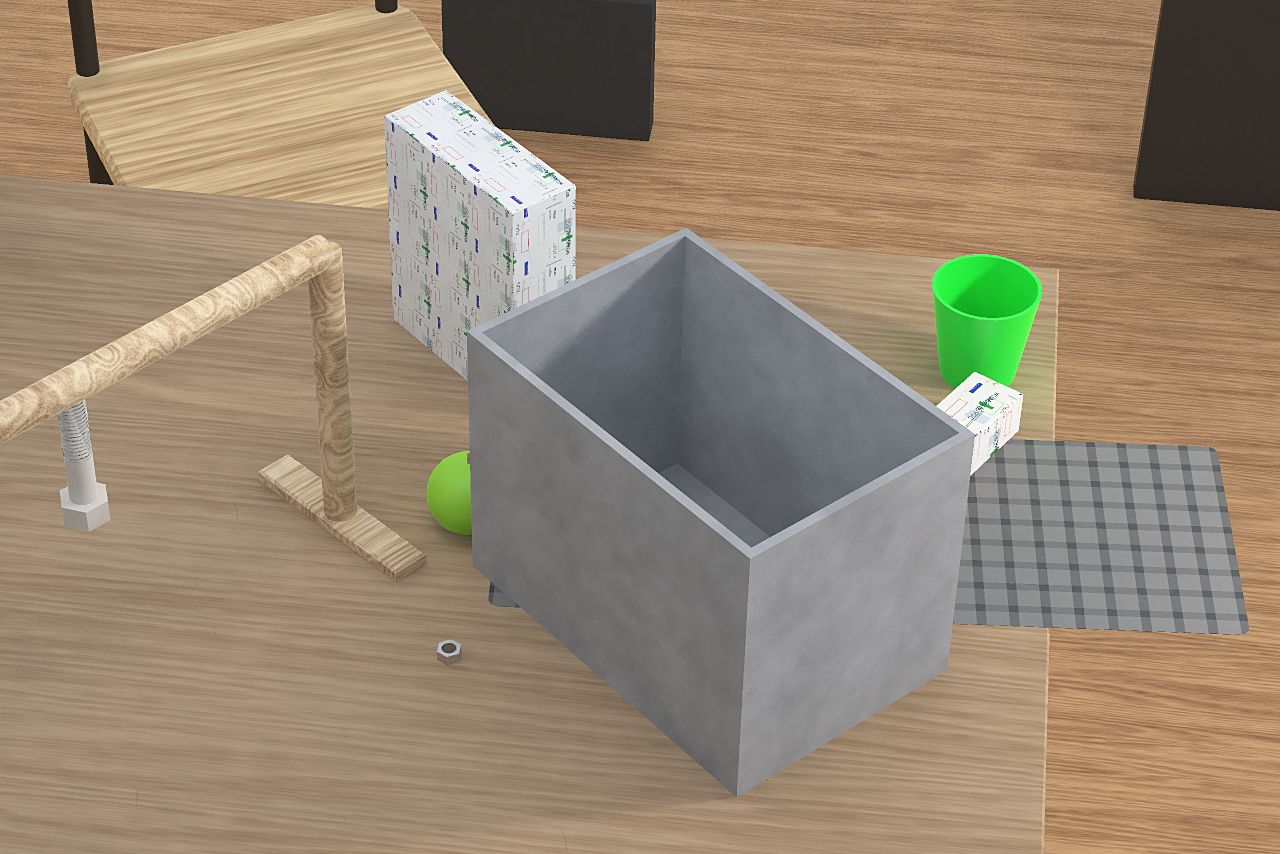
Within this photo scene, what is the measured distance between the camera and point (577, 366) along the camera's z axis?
2.114 m

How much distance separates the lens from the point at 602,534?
199.0cm

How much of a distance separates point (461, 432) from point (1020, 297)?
461mm

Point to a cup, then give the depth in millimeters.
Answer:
[983, 316], 2361 millimeters

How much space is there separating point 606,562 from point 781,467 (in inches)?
7.83

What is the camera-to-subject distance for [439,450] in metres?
2.268

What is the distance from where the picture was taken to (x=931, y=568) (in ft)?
6.569

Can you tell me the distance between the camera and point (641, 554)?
1.958 meters

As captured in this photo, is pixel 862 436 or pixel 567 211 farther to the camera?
pixel 567 211

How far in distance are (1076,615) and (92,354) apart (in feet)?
2.420

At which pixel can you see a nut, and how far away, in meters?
[449,656], 2.080 meters

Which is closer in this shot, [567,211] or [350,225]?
[567,211]

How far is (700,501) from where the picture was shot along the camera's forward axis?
2.222 m

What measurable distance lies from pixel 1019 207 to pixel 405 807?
230.9 cm

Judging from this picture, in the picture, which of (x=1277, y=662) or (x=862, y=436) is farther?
(x=1277, y=662)

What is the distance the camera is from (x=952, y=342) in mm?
2304

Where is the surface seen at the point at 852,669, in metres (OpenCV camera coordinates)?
(0.146, 0.167, 2.003)

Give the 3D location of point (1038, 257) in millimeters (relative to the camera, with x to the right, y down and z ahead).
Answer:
(549, -234, 4015)

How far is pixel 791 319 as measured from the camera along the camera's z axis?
6.735 ft
